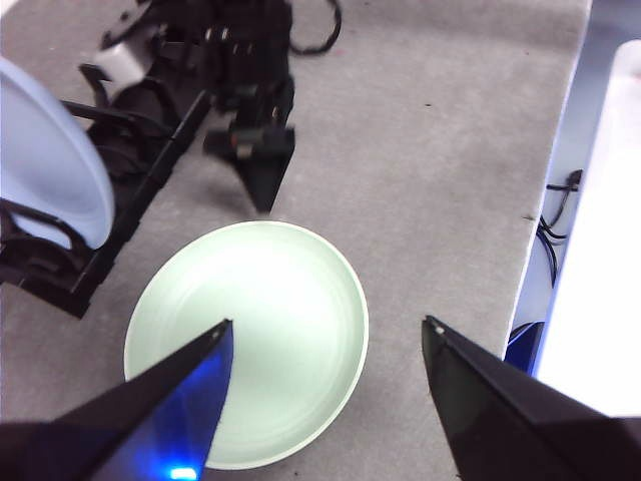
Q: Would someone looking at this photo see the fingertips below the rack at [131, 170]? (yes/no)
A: yes
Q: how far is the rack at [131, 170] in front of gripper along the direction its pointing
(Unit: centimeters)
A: roughly 35.5 cm
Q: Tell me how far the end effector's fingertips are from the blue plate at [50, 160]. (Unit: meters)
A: roughly 0.376 m
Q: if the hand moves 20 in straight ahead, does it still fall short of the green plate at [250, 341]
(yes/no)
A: no
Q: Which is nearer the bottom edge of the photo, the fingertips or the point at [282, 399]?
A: the point at [282, 399]
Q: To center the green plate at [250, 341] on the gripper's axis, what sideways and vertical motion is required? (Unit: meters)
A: left: 0.067 m, down: 0.147 m
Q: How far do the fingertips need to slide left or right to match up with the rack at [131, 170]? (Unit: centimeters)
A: left: 20.4 cm
